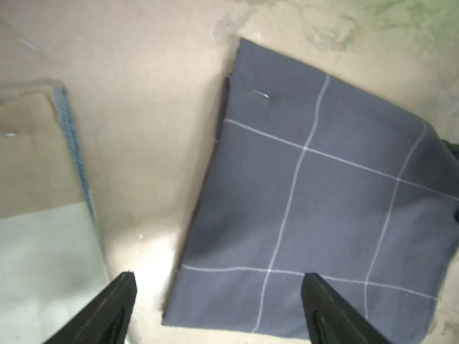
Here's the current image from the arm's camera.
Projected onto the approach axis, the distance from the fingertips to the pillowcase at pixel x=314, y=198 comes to 2.6 in.
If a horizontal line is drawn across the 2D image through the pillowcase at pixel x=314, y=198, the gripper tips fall below it.
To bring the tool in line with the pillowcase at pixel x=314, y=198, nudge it right.
